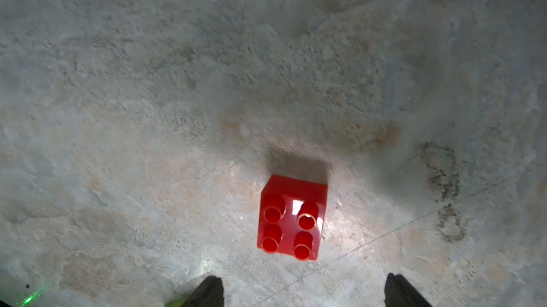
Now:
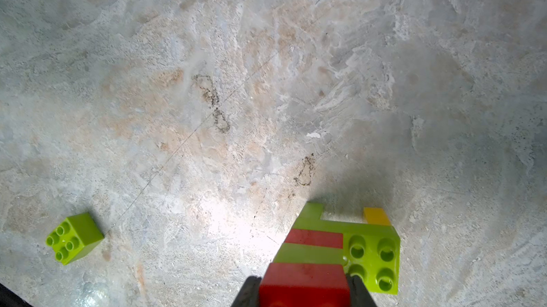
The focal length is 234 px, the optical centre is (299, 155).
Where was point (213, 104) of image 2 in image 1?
[445, 198]
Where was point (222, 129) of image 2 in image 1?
[448, 237]
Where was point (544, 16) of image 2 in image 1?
out of view
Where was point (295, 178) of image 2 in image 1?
out of view
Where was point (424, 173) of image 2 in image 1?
out of view
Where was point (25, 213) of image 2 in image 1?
[93, 275]
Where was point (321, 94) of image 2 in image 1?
out of view
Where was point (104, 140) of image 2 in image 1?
[225, 210]
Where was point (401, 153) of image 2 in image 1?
out of view
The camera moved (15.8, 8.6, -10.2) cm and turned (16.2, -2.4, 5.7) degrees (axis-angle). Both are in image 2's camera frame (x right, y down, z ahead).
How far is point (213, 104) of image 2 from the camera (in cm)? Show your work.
Match in image 1: (445, 198)
Lens distortion: small
With the camera's turn undone = (445, 198) rotated by (-16.2, 2.4, -5.7) degrees = (481, 257)
Shift in x = 481 − 213 = 268 px
Pixels from centre = 481 − 299 = 182 px
Depth = (focal length × move right − pixels from centre × move ahead) / shift = (234 × 15.8 − 182 × (-10.2)) / 268 = (3697.2 − (-1856.4)) / 268 = 5553.6 / 268 = 20.7 cm
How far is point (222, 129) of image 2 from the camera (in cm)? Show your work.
Match in image 1: (448, 237)
Lens distortion: small, but non-square pixels can throw off triangulation
Estimated depth ≈ 20.7 cm
